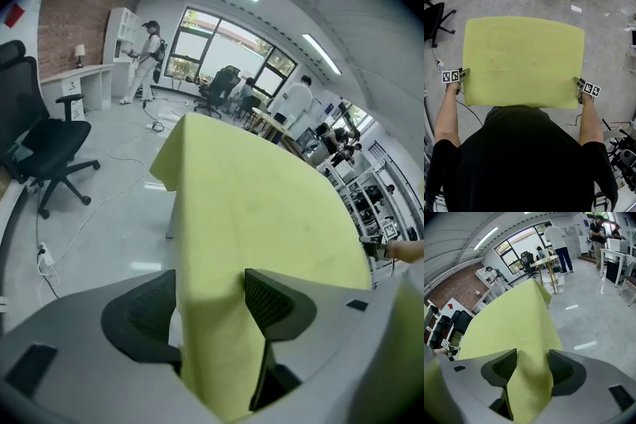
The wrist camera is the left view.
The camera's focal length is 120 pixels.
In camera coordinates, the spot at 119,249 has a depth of 793 mm.
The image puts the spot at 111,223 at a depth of 850 mm.
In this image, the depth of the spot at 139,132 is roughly 1469 mm.
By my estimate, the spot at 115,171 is 1067 mm from the camera.
